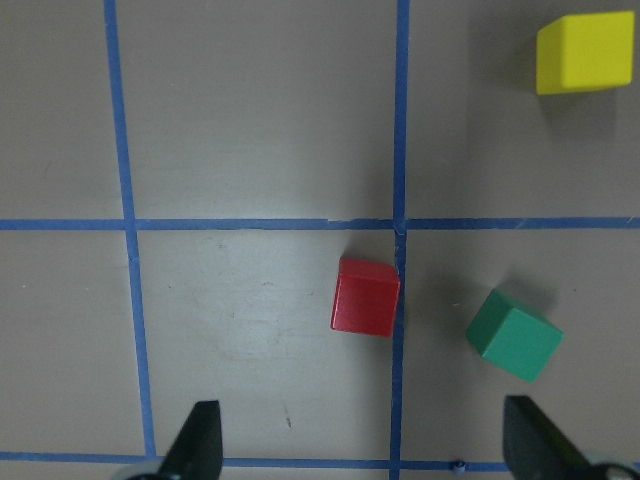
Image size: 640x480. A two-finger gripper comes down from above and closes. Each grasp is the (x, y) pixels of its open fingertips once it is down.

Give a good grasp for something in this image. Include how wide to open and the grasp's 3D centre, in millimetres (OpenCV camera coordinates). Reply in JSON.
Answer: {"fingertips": [[321, 289], [405, 300]], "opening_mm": 72, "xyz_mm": [33, 48, 394]}

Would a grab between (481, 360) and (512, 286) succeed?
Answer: Yes

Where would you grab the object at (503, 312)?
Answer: [[509, 281], [509, 377]]

